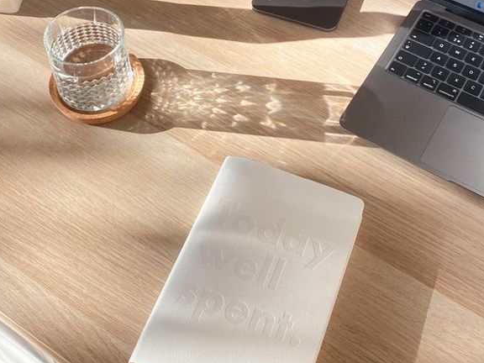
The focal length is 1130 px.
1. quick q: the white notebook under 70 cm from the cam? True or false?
false
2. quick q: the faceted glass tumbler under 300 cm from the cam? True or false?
true
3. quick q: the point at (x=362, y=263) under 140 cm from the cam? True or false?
true
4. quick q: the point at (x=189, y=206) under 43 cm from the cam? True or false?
false
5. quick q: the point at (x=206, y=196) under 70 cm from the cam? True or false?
false
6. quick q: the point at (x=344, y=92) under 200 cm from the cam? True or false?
true
